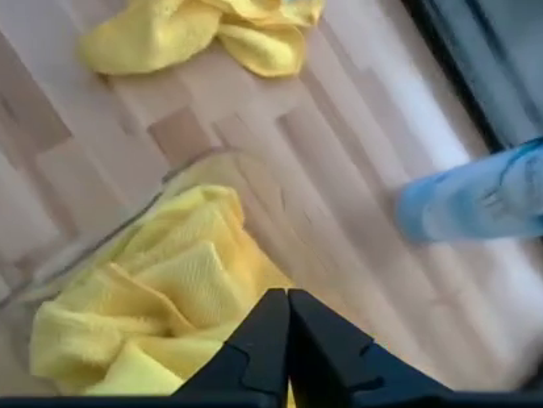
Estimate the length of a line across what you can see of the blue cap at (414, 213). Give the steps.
Physical span ≈ 4.9 cm
Opposite edges: (413, 183), (415, 241)
Span in pixels = sqrt((415 - 413)^2 + (241 - 183)^2) = 58 px
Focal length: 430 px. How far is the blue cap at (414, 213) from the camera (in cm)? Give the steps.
Depth = focal length * physical span / span in pixels = 430 * 4.9 / 58 = 36.3 cm
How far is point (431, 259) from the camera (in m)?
0.38
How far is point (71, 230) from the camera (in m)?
0.28
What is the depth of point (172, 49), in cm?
28.9
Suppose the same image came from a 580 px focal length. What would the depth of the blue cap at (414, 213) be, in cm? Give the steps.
Depth = focal length * physical span / span in pixels = 580 * 4.9 / 58 = 49.0 cm
